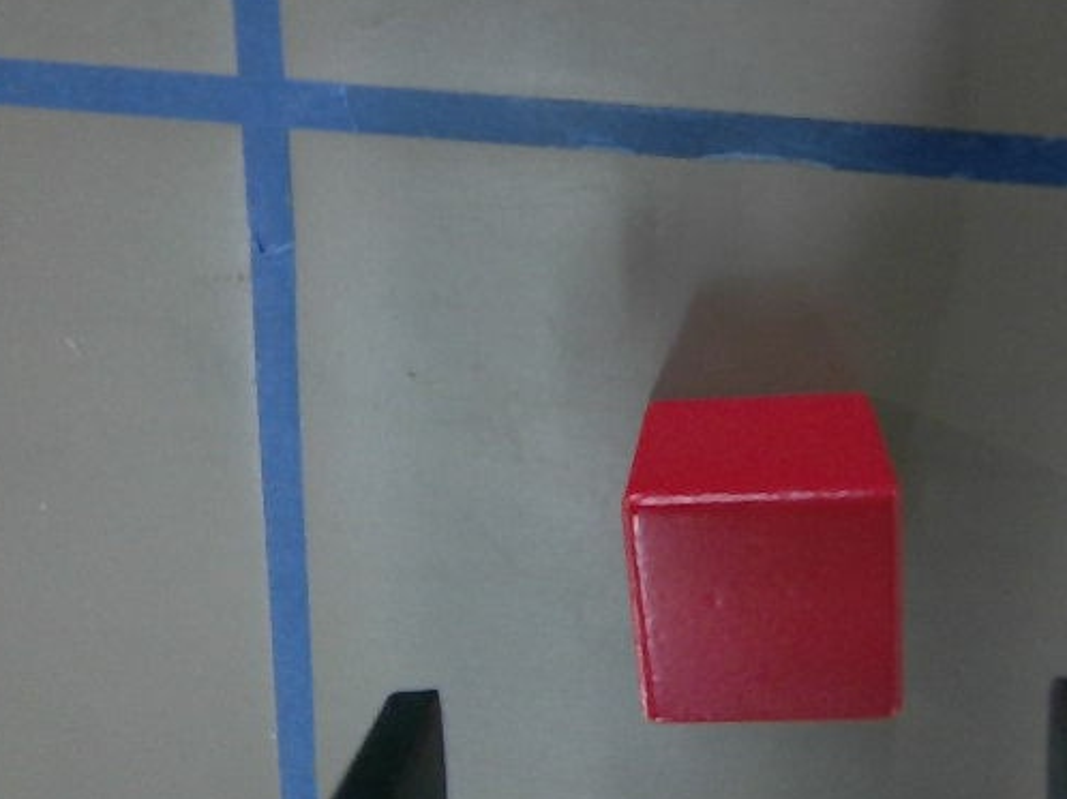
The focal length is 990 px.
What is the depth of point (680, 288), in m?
0.21
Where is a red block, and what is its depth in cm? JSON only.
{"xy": [763, 498], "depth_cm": 17.4}
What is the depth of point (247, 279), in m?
0.22
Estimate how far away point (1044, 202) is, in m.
0.20
